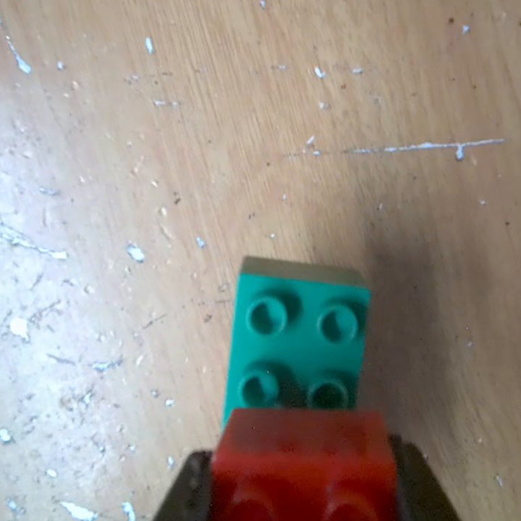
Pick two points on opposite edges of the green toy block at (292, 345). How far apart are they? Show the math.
Real size ~ 2.8 cm
Edges: (232, 339), (362, 353)
Size in the image = sqrt((362 - 232)**2 + (353 - 339)**2) = 131 px
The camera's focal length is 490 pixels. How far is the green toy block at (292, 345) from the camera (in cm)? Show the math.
Distance = focal length * real size / size in the image = 490 * 2.8 / 131 = 10.5 cm
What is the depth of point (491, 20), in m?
0.185
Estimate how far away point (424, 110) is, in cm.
18.7
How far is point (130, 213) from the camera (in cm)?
18.8
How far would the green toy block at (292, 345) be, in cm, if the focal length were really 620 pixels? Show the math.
Distance = focal length * real size / size in the image = 620 * 2.8 / 131 = 13.3 cm
